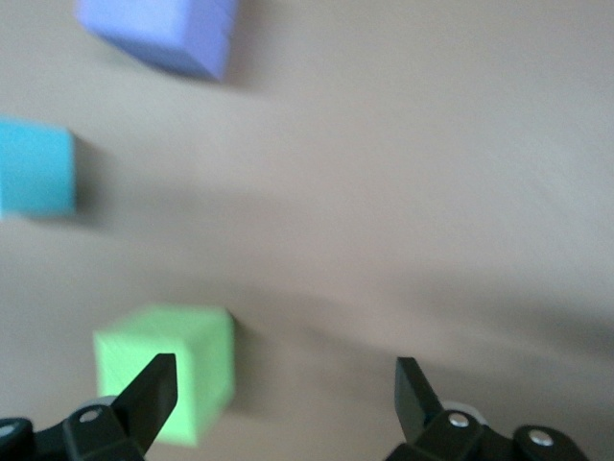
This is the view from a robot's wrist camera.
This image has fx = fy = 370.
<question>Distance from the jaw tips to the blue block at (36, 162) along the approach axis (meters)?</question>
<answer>0.090</answer>
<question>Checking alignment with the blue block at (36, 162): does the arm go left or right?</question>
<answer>left</answer>
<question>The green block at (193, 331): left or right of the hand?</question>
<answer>left</answer>
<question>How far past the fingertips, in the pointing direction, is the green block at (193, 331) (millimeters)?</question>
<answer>64</answer>
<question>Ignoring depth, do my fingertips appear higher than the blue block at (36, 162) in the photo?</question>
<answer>no</answer>
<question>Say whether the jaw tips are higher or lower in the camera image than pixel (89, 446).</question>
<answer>higher</answer>
